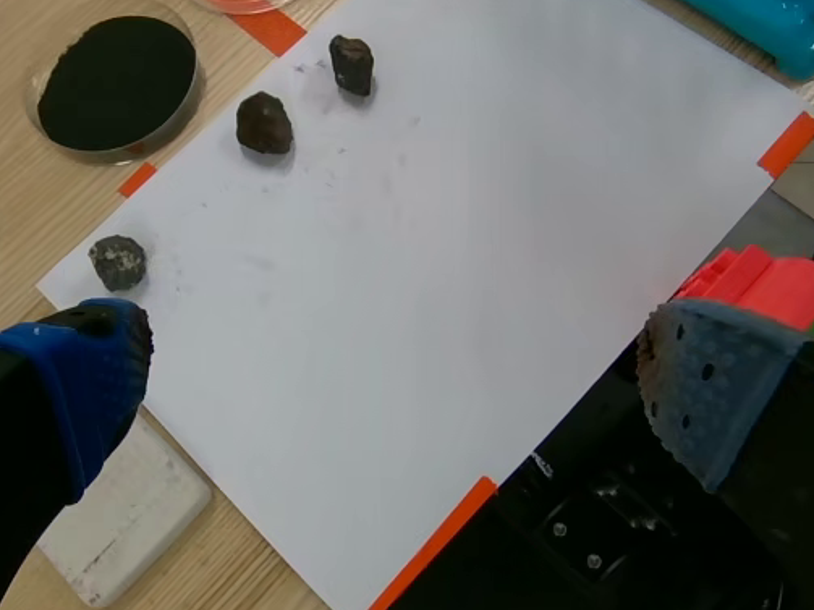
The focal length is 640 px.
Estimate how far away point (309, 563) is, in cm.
24.6
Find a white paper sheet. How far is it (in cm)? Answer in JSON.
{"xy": [385, 305], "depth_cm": 27.2}
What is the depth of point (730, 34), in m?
0.291
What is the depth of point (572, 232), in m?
0.273
